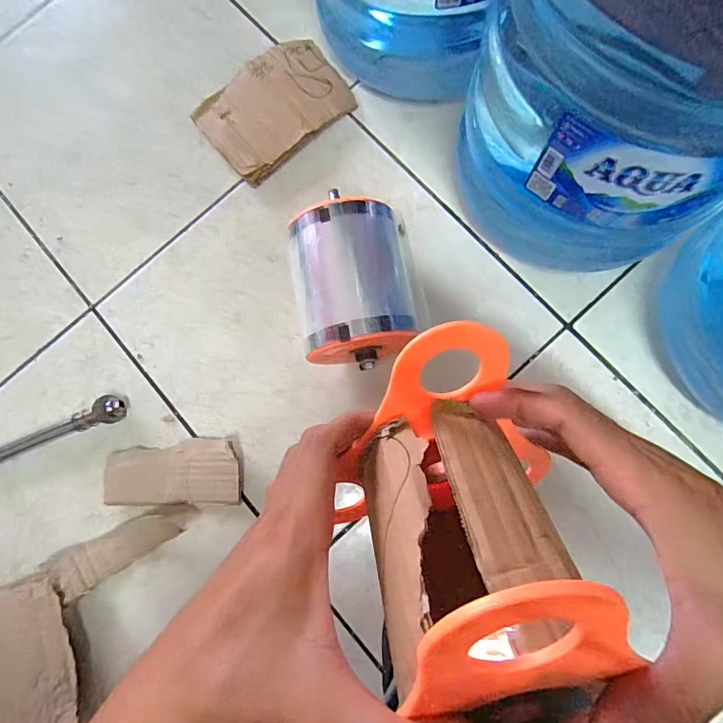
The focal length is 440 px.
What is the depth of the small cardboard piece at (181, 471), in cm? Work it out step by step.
Edges: (103, 472), (243, 472)
Physical span ≈ 15.5 cm
Apparent span = 243 - 103 = 140 px
Distance = focal length · physical span / apparent span = 440 · 15.5 / 140 = 48.7 cm
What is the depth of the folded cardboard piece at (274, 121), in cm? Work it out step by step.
Edges: (216, 150), (329, 62)
Physical span ≈ 18.1 cm
Apparent span = √((329 - 216)² + (150 - 62)²) = 143 px
Distance = focal length · physical span / apparent span = 440 · 18.1 / 143 = 55.7 cm
